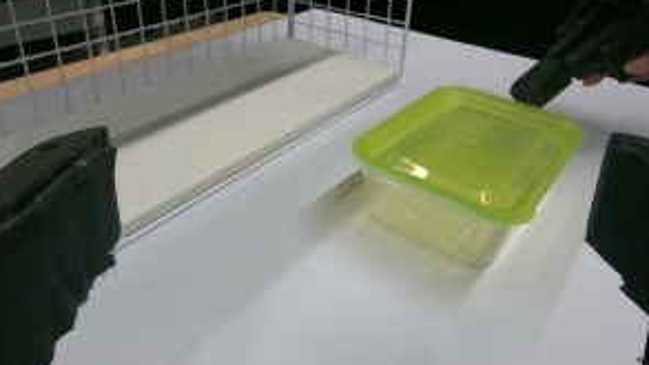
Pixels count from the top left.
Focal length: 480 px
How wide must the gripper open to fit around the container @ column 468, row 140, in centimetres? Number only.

11.4

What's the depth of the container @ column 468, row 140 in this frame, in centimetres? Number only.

35.8

